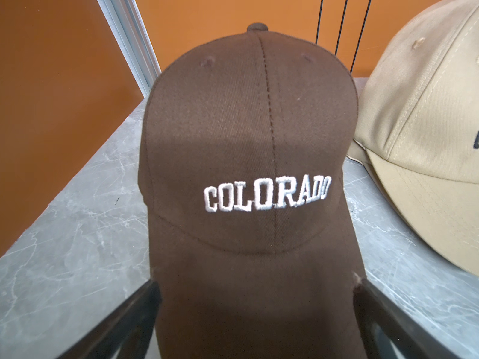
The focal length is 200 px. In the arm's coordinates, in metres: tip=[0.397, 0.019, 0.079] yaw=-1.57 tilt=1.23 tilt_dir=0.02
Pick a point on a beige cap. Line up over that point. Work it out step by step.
Beige cap: pixel (454, 127)
Spot straight below the gripper: (261, 320)
Offset right in the image ≈ 0.160 m
Offset up in the image ≈ 0.110 m
Image right, in the arm's axes = (cos(yaw), sin(yaw)) = (cos(-1.57), sin(-1.57)) = (0.001, -1.000)
Image up, in the arm's axes = (-sin(yaw), cos(yaw)) = (1.000, 0.001)
Move = offset right · image right + offset up · image up = 0.160 · (0.001, -1.000) + 0.110 · (1.000, 0.001) = (0.110, -0.160) m
Goal = tip + move = (0.397, 0.019) + (0.110, -0.160) = (0.507, -0.141) m
Distance to move = √(0.110² + (-0.160)²) = 0.194 m
Lined up already (within 0.02 m)? 0.194 ≥ 0.02, so no
